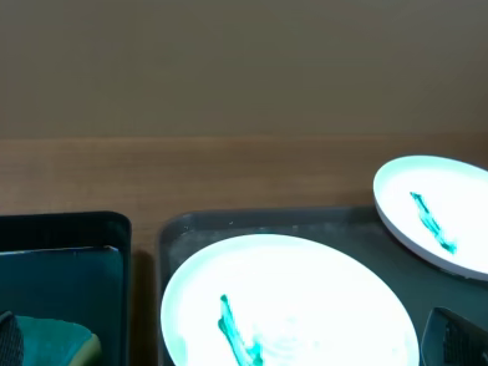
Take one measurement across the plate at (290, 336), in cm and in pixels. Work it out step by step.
Real size ~ 18.4 cm
Edge pixels: (161, 323), (410, 321)
Size in pixels = sqrt((410 - 161)**2 + (323 - 321)**2) = 249 px
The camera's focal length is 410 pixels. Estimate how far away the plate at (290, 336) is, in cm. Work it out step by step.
Depth = focal length * real size / size in pixels = 410 * 18.4 / 249 = 30.3 cm
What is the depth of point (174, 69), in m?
0.53
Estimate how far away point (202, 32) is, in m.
0.52
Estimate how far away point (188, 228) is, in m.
0.41
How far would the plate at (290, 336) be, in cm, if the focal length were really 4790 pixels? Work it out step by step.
Depth = focal length * real size / size in pixels = 4790 * 18.4 / 249 = 354.0 cm
